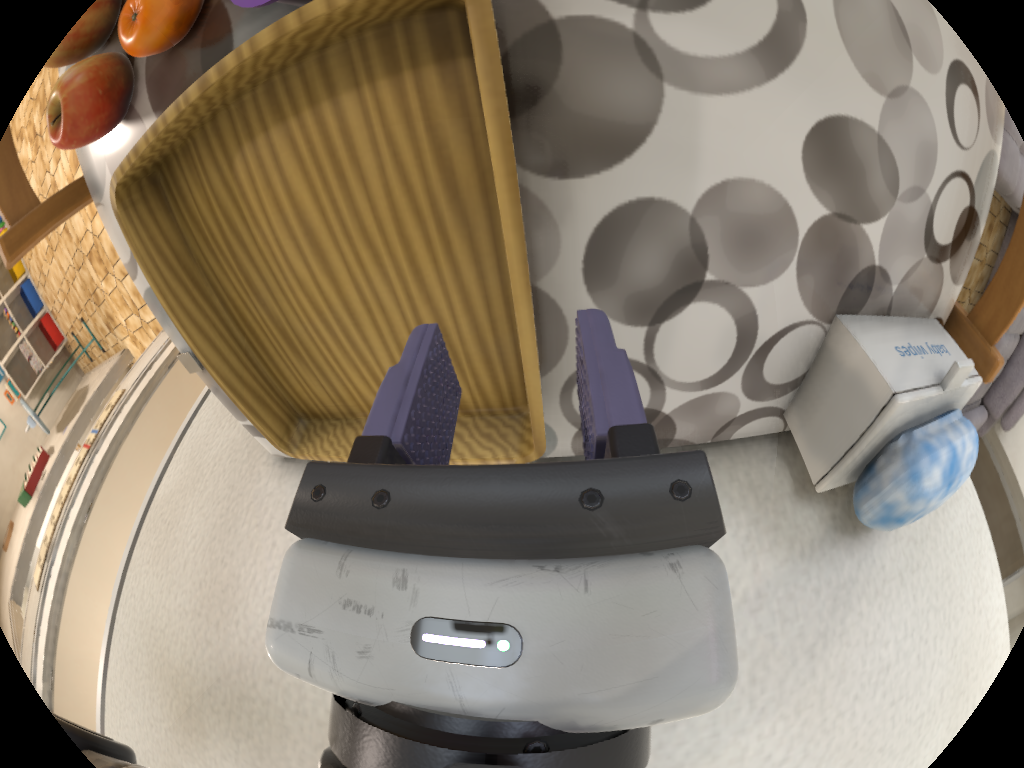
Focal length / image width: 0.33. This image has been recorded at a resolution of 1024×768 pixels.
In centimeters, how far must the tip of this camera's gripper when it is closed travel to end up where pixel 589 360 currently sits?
4.2

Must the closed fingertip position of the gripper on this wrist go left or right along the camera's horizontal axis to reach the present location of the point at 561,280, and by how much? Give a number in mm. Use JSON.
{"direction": "right", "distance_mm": 30}

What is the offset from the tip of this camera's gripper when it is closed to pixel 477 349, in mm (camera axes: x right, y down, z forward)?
(-25, -13, 113)

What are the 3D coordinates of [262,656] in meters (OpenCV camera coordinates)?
(-0.280, 0.306, 0.221)

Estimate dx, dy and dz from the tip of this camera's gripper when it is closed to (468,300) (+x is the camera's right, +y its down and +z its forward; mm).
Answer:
(-28, -42, 82)

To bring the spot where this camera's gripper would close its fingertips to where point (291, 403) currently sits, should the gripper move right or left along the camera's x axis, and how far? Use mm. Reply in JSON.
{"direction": "left", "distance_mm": 229}

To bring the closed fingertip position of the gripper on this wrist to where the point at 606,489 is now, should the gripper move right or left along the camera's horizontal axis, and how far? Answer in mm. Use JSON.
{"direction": "right", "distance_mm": 18}

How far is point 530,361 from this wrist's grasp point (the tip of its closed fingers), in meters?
0.057

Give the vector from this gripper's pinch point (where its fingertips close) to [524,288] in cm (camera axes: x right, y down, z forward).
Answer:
(0.6, -3.3, 2.3)

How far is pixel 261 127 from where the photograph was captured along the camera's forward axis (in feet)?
0.391

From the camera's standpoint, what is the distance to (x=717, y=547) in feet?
0.853

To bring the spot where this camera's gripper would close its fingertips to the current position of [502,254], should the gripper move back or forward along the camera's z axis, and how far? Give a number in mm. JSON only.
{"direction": "forward", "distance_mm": 58}

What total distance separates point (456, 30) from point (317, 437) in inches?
13.57

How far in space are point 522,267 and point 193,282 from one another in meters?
0.262

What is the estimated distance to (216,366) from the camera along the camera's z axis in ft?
0.687

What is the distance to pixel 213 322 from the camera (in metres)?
0.205

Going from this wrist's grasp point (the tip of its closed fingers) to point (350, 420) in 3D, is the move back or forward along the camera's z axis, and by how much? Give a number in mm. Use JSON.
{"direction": "forward", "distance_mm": 181}

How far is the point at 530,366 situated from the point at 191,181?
0.276m

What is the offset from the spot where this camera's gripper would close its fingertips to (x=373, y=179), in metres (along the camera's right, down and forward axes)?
(-0.076, -0.101, 0.023)

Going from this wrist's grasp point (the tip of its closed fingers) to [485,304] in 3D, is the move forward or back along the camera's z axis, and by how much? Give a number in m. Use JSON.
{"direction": "forward", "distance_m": 0.084}
